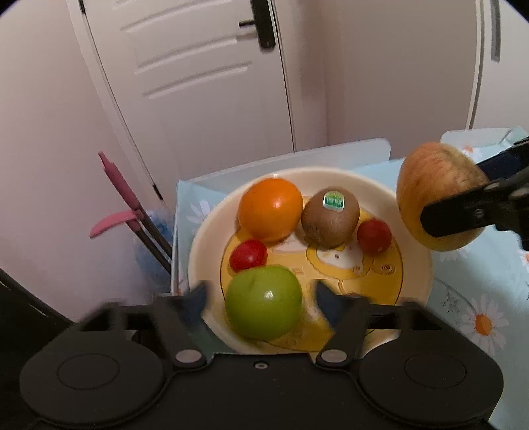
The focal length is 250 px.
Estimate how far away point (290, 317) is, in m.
0.140
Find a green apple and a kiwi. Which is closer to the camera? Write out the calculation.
Green apple: at (263, 296), depth ≈ 13.6 cm
Kiwi: at (329, 217), depth ≈ 19.8 cm
Comparison: 13.6 < 19.8
Answer: green apple
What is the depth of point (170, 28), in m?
0.701
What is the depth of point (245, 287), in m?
0.140
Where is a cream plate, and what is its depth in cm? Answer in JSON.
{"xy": [397, 274], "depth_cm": 18.5}
